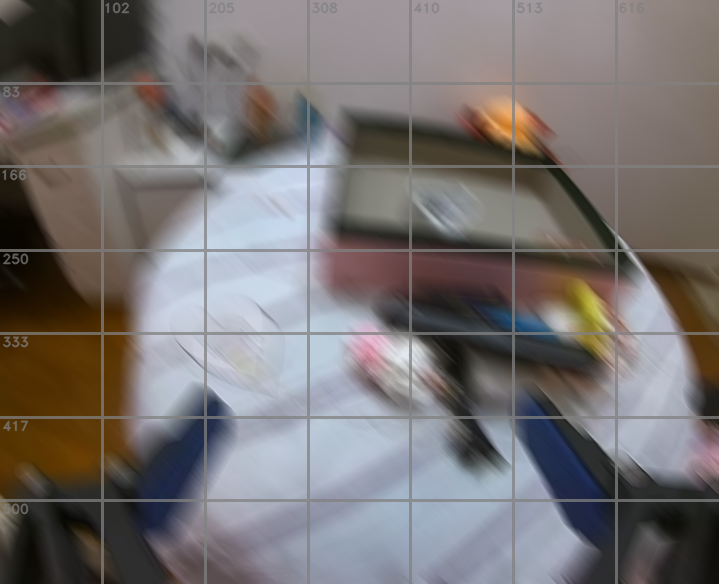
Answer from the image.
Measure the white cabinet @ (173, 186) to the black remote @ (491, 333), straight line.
about 101.2cm
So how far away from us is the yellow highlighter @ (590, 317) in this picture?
about 18.9cm
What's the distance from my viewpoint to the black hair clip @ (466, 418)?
about 19.2cm
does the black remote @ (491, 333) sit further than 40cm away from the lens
nope
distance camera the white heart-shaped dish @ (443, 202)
about 29.1cm
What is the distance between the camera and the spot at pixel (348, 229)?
about 23.0cm
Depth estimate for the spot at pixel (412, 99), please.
about 110.5cm
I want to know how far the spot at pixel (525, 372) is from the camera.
about 20.7cm
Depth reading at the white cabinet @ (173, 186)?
about 90.8cm
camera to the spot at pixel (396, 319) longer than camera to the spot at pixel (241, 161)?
nope
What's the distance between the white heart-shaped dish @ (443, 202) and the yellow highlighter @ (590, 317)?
about 15.8cm
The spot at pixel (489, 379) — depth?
about 20.1cm
